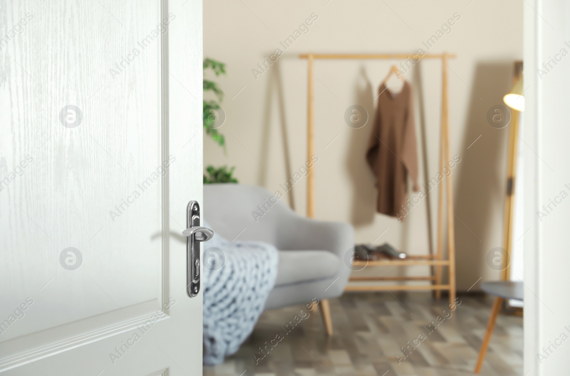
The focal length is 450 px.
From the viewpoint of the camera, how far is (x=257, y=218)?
2.69 m

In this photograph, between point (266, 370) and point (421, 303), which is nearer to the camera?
point (266, 370)

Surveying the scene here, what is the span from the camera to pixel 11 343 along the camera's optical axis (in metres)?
0.54

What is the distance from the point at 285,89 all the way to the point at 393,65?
2.54 ft

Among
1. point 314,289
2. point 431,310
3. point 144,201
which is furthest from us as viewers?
point 431,310

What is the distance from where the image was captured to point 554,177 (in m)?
0.94

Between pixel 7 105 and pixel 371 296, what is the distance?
289 centimetres

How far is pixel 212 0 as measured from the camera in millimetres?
3137

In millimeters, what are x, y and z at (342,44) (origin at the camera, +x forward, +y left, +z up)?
(3162, -407, 1012)

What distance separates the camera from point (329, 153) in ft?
10.5

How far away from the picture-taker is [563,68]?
93cm

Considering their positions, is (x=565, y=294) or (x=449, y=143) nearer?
(x=565, y=294)

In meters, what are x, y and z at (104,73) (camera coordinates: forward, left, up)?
(0.66, 0.26, 0.17)

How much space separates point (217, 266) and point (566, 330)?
1.27 metres

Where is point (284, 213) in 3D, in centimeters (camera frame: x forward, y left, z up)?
(270, 1, -15)

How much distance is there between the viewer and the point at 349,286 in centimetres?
295

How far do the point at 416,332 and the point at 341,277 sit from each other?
0.52 metres

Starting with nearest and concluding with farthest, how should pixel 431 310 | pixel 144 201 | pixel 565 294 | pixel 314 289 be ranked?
1. pixel 144 201
2. pixel 565 294
3. pixel 314 289
4. pixel 431 310

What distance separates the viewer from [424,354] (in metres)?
2.04

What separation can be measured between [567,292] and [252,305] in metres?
1.27

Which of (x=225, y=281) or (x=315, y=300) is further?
(x=315, y=300)

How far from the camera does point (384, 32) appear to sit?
10.4 ft

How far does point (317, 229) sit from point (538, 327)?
1.58m
